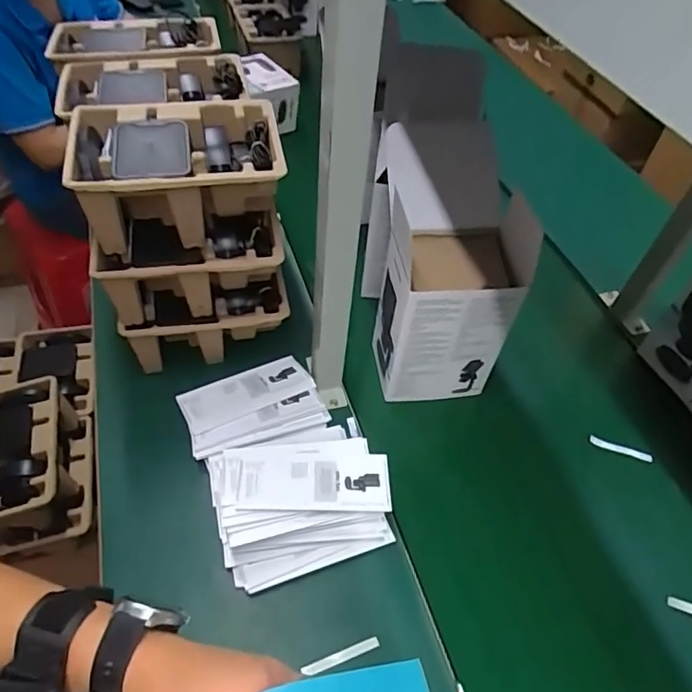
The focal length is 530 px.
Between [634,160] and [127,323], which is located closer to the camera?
[127,323]

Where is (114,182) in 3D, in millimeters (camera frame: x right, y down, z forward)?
(-239, -168, 544)

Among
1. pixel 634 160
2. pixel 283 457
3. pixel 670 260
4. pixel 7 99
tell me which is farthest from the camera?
pixel 634 160

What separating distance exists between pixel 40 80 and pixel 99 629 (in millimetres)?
1035

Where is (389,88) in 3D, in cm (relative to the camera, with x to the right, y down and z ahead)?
(7.0, -41.9, 86.3)

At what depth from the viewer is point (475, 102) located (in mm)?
693

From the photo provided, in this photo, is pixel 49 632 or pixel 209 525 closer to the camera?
pixel 49 632

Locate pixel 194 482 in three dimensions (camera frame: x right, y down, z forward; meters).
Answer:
(-0.218, 0.196, 0.751)

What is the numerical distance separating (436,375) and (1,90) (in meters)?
0.98

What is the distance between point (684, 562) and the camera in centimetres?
68.1

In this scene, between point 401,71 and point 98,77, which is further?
point 401,71

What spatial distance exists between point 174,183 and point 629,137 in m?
1.80

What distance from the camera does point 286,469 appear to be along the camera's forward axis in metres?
0.64

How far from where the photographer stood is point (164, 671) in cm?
31.3

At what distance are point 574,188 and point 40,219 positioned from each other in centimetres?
129.3

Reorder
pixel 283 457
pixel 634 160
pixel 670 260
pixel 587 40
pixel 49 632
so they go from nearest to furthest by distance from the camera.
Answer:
1. pixel 49 632
2. pixel 283 457
3. pixel 587 40
4. pixel 670 260
5. pixel 634 160

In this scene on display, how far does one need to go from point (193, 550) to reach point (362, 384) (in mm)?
398

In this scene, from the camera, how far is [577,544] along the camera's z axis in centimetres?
74.3

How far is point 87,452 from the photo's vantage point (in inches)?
35.67

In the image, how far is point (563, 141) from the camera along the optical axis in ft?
2.49

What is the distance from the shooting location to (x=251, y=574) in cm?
60.7

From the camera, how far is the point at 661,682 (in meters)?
0.64

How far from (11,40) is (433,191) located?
2.744ft
